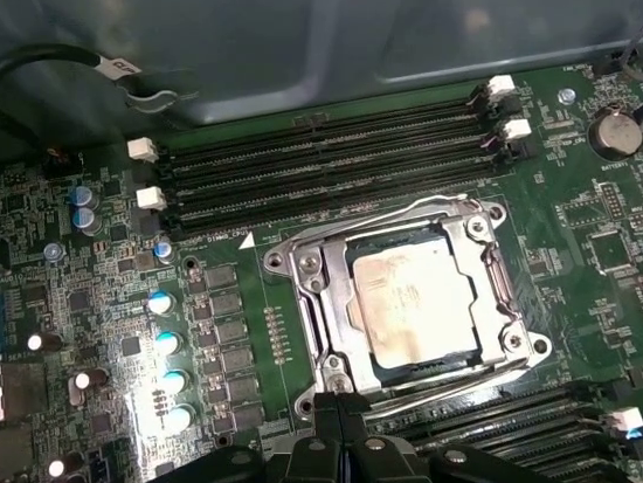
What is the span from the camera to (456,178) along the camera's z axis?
19.6 cm

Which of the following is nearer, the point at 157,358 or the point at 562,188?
the point at 157,358

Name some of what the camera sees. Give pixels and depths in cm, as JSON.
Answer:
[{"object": "cpu cover", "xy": [334, 290], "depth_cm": 17.6}]

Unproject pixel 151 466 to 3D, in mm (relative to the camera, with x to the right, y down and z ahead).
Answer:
(-60, 79, 161)

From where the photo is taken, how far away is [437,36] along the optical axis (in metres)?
0.177

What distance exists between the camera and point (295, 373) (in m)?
0.173

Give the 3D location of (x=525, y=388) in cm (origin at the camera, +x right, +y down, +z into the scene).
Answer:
(7.8, 5.7, 18.0)

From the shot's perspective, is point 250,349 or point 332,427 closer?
point 332,427

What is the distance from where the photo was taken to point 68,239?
176 millimetres

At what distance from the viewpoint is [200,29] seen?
0.146 meters

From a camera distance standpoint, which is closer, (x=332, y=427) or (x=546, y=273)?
(x=332, y=427)

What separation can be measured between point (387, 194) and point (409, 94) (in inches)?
1.93

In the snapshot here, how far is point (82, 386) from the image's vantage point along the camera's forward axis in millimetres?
154

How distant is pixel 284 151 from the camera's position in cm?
19.1

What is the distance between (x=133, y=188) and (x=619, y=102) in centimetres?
22.0

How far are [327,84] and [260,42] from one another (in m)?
0.040

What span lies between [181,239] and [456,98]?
0.132 metres

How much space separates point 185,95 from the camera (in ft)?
0.582
